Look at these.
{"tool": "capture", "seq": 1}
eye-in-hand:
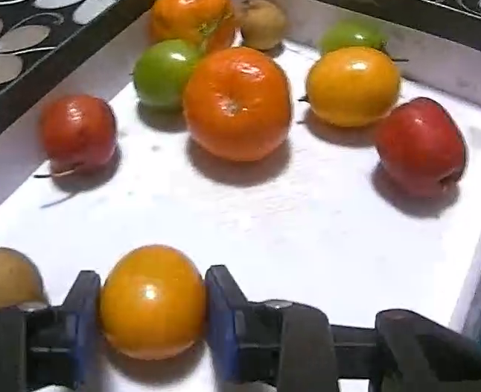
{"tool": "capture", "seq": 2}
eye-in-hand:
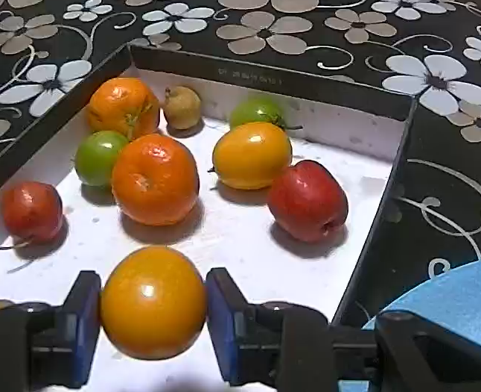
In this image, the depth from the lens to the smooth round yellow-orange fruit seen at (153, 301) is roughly 13.0 cm.
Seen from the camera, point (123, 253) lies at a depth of 25.5 cm.
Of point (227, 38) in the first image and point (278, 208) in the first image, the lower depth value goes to point (278, 208) in the first image.
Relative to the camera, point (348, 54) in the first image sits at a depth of 21.2 cm.
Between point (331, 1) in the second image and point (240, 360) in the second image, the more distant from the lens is point (331, 1) in the second image.
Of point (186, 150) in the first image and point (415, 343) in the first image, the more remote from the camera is point (186, 150) in the first image.
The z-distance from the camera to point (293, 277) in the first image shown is 18.5 cm.
